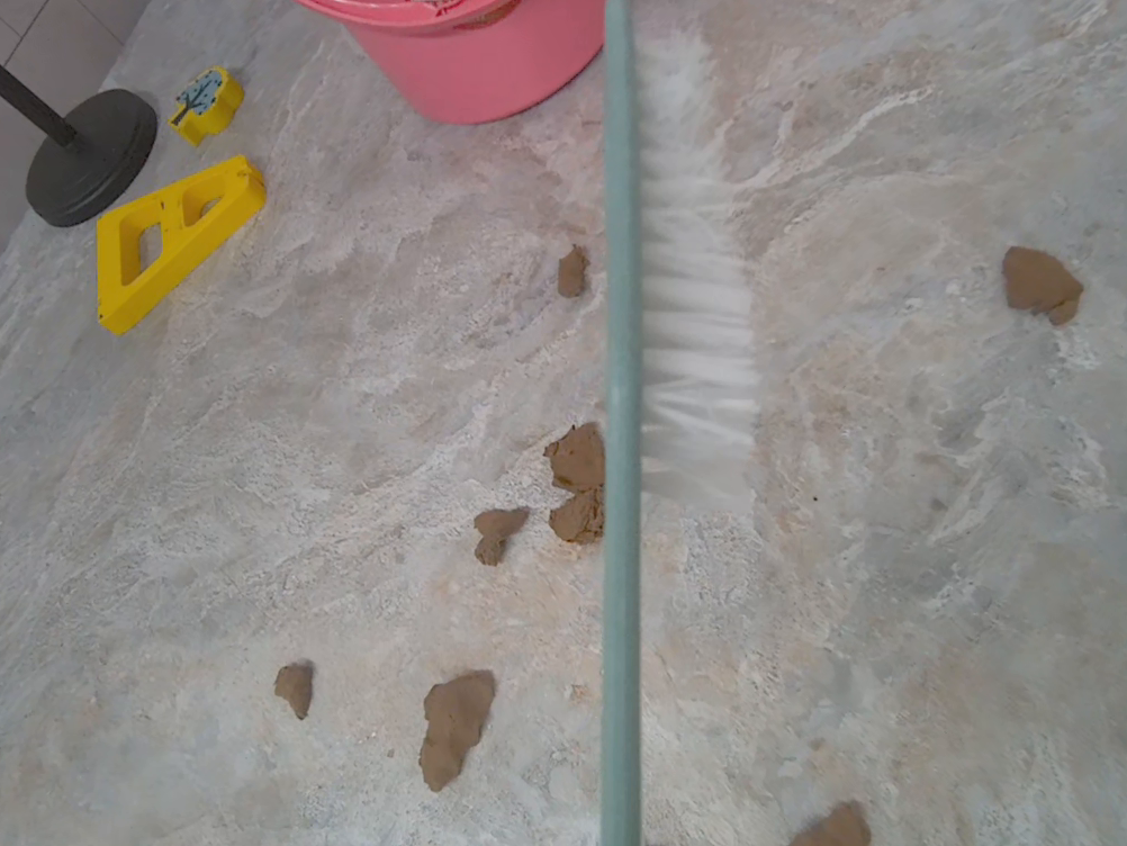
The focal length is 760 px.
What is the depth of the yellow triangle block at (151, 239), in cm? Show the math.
True size ≈ 12.9 cm
Endpoints: (97, 289), (242, 156)
Size in the image = √((242 - 97)² + (289 - 156)²) = 197 px
Depth = focal length · true size / size in the image = 760 · 12.9 / 197 = 49.8 cm
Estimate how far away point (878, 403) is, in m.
0.31
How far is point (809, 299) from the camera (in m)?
0.34
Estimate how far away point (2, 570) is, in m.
0.46
